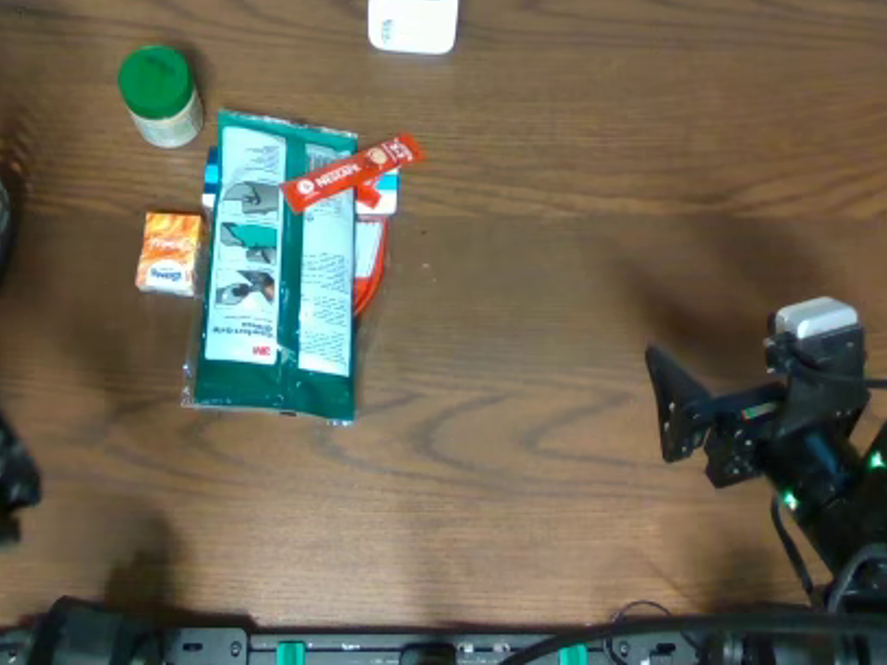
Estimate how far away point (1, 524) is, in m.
0.471
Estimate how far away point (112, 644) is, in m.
0.686
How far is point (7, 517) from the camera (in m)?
0.481
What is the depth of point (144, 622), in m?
0.707
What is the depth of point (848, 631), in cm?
53.7
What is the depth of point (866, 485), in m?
0.549
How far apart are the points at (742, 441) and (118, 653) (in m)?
0.441
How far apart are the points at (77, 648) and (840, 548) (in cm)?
49.8
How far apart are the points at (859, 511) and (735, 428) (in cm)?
8.8
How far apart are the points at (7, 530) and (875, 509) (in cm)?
45.7
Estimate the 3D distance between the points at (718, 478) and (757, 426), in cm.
5.2
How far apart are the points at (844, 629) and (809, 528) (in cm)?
7.8
